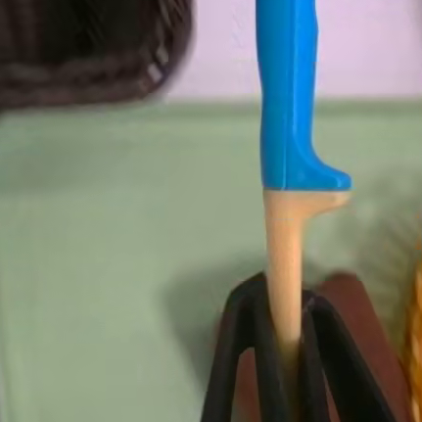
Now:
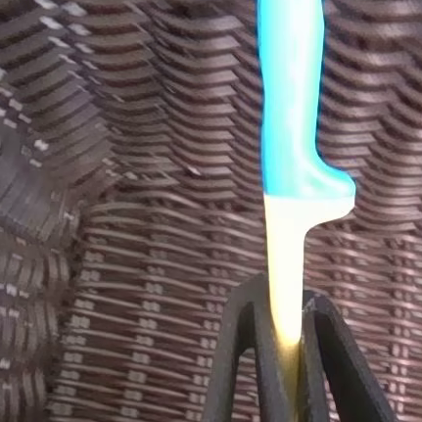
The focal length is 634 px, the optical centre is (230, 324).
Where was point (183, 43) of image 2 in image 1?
out of view
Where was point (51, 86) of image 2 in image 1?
out of view
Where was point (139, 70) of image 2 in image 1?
out of view
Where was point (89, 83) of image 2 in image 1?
out of view
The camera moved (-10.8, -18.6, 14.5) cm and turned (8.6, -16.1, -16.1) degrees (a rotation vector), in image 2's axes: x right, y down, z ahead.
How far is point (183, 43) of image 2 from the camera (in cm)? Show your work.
Same point in image 1: out of view, so can't triangulate
Estimated depth ~ 15.4 cm
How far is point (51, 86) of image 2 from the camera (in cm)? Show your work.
Same point in image 1: out of view, so can't triangulate
Estimated depth ~ 16.9 cm
